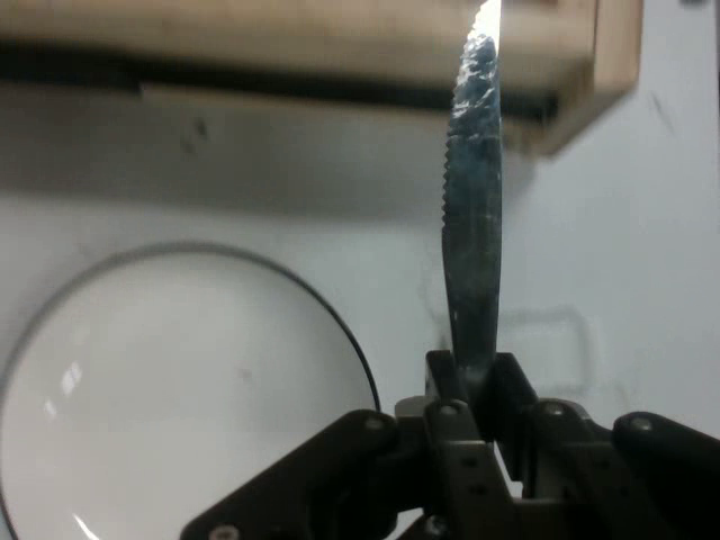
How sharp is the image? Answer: The image is rather soft and slightly blurry.
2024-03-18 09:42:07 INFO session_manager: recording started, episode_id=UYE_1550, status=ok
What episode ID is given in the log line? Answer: The episode ID is UYE_1550.
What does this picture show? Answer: A black robotic gripper holds a metal table knife upright in the frame above a white surface, with a dark-rimmed white plate on the left and a wooden object along the top.
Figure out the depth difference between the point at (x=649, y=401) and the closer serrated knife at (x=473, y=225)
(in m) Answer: 0.189
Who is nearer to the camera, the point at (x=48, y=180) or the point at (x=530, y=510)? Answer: point at (x=530, y=510)
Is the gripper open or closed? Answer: The gripper is closed on the object it is holding.
